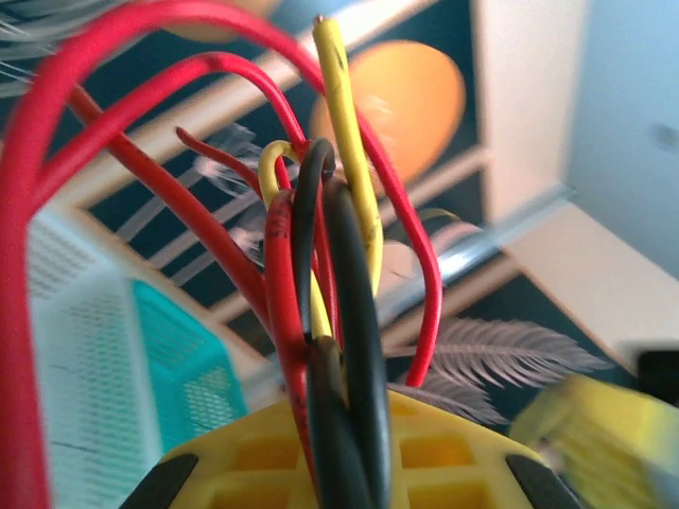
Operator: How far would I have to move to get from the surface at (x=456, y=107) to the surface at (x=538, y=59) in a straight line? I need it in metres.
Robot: 0.17 metres
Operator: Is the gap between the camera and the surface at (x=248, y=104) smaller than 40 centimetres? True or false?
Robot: false
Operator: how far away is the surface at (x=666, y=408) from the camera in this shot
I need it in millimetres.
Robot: 193 millimetres
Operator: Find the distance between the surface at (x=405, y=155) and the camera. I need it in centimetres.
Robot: 73 centimetres
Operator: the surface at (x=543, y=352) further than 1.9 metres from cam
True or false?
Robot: false
